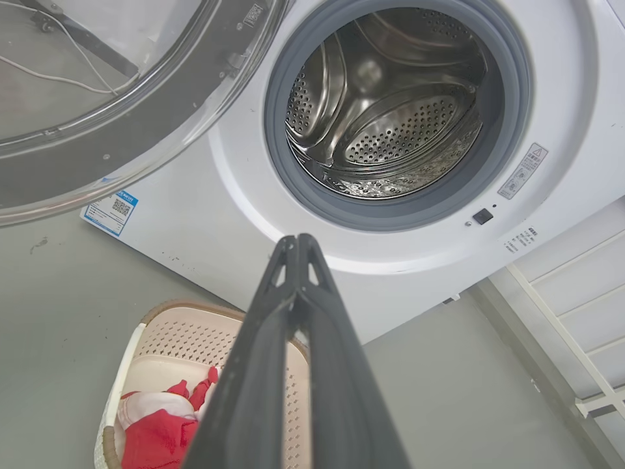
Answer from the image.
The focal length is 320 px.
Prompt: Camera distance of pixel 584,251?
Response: 153.4 centimeters or so.

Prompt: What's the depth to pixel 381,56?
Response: About 71.8 centimeters from the camera.

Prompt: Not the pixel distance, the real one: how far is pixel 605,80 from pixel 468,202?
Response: That's roughly 21.5 centimeters.

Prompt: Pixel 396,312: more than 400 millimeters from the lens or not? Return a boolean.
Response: True

